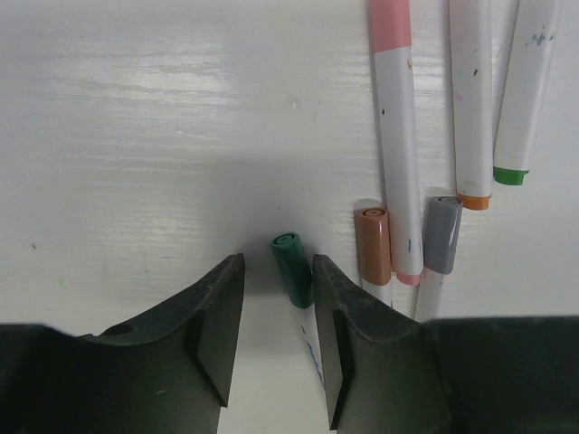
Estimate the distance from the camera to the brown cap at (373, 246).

Close to 142 mm.

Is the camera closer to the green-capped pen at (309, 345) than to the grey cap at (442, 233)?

nope

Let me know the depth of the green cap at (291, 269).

Maybe 142 mm.

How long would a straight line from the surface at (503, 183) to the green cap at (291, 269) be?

Estimated: 91 mm.

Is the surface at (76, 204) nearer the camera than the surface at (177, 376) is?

nope

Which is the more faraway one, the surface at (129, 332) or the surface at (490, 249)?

The surface at (490, 249) is farther.

